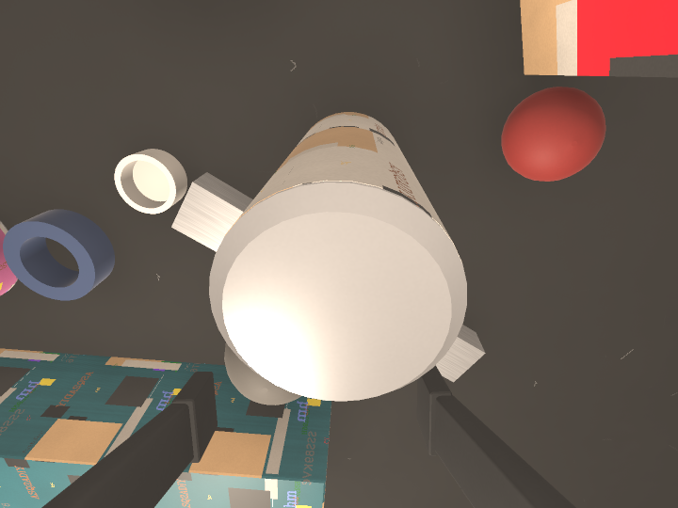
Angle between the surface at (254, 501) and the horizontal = 0°
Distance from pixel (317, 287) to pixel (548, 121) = 130 millimeters
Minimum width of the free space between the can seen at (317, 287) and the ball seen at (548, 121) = 45 millimeters
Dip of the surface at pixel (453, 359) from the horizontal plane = 0°
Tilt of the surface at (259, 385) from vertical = 81°
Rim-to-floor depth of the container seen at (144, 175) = 11 millimeters
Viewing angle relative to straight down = 26°
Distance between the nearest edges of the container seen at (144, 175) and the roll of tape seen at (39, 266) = 36 millimeters
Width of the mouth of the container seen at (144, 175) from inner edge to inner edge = 25 millimeters
